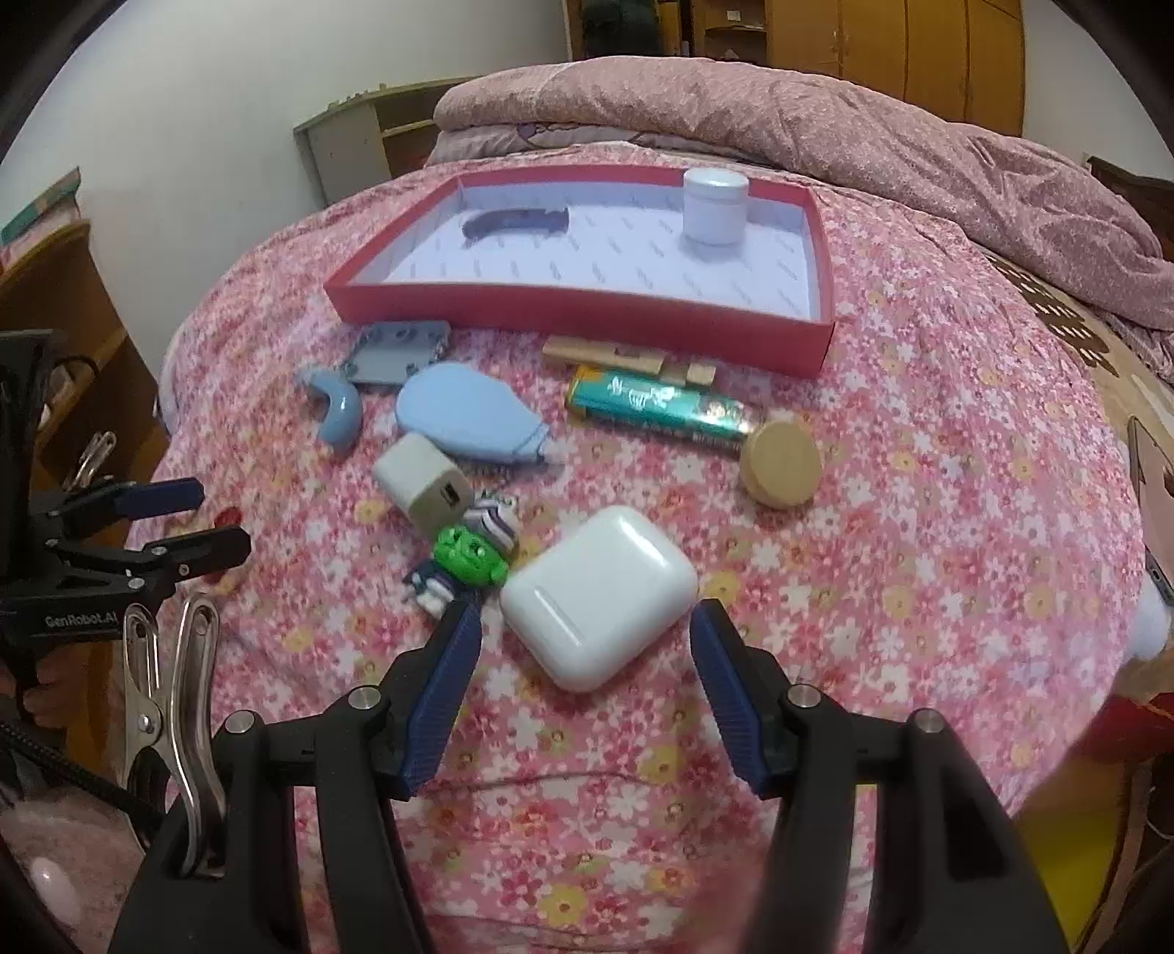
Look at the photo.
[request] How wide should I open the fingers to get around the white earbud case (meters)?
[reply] approximately 0.053 meters
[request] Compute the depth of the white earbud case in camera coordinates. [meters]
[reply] approximately 0.128 meters
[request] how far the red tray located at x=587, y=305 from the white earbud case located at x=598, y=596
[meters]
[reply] approximately 0.126 meters
